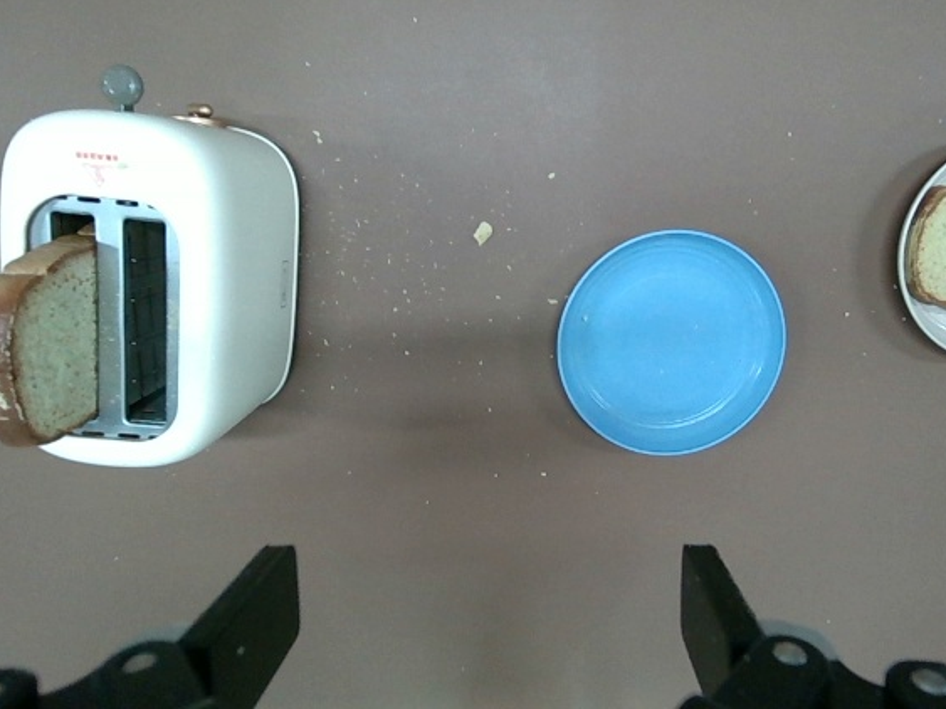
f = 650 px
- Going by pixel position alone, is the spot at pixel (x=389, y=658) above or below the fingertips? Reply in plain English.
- In the image, the spot at pixel (x=389, y=658) is below the fingertips.
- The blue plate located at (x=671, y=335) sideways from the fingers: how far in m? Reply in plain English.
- 0.131 meters right or so.
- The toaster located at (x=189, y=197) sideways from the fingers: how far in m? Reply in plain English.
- 0.194 meters left or so.
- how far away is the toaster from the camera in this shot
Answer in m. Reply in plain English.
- Its depth is about 0.384 meters.
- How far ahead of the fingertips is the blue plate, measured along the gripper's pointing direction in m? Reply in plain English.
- 0.413 meters forward.
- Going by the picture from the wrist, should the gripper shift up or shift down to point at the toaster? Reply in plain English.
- Up, in the camera frame.
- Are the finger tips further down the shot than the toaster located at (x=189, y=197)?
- Yes.
